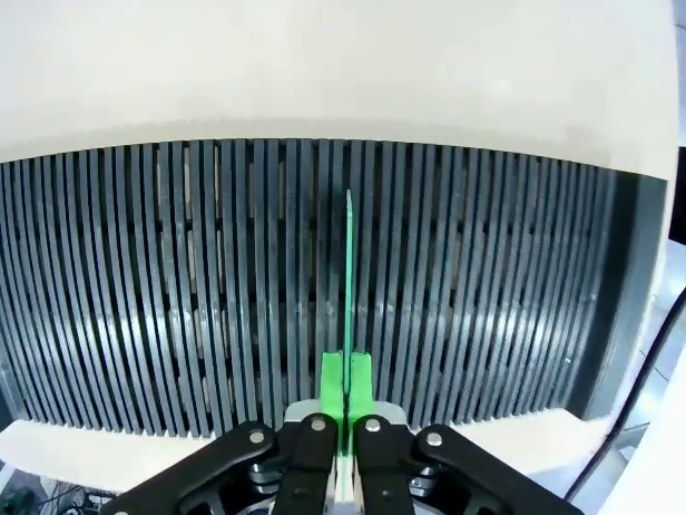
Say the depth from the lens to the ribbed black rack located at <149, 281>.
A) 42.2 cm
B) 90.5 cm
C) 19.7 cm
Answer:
C)
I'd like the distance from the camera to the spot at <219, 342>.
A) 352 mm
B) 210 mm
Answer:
B)
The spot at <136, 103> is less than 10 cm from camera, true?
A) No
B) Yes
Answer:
A)
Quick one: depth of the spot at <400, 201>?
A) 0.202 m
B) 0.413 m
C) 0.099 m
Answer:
A)
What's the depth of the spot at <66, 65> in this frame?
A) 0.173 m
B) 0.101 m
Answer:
A)
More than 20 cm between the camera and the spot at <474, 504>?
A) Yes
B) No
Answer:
B)
